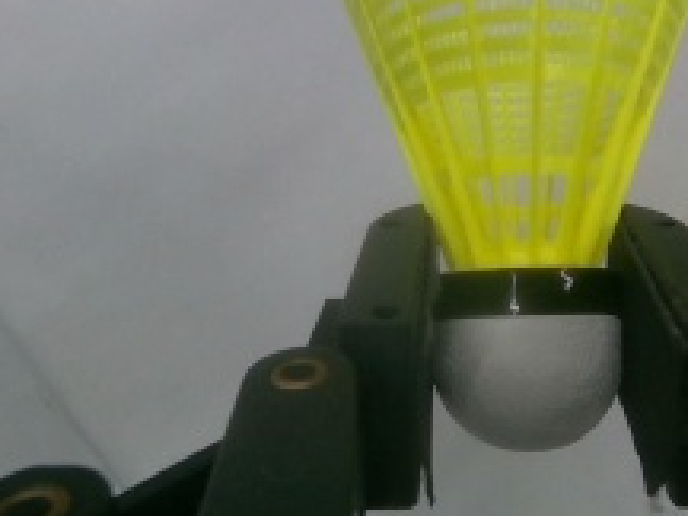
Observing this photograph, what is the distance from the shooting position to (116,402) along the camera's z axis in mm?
199

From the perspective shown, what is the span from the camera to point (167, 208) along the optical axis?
21.9 cm

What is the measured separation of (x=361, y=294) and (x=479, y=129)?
2.6 centimetres

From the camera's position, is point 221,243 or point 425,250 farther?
point 221,243

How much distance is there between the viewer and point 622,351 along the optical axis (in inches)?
3.34

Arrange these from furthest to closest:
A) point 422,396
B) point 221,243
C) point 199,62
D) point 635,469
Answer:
point 199,62 > point 221,243 > point 635,469 > point 422,396

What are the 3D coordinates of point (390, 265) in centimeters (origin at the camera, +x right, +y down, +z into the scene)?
(0.6, 0.1, 8.8)

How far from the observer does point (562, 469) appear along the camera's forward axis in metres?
0.190

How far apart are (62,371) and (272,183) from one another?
0.078 metres

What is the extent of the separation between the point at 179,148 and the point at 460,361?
0.162 meters

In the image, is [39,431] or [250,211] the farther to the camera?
[250,211]

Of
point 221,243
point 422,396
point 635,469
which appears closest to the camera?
point 422,396

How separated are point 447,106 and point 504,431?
0.042m

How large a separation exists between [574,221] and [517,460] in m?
0.124

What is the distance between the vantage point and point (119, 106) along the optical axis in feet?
0.760

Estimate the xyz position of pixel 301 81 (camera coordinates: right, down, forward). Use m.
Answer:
(-0.014, -0.060, 0.235)

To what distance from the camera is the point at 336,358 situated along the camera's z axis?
0.245 feet

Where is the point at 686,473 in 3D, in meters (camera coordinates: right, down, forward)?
(0.038, 0.024, 0.072)

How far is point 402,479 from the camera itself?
0.258 ft

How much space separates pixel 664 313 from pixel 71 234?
0.183 metres

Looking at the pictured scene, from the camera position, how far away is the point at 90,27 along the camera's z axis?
24.2cm

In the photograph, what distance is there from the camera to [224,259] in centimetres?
21.3

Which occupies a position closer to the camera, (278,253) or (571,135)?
(571,135)
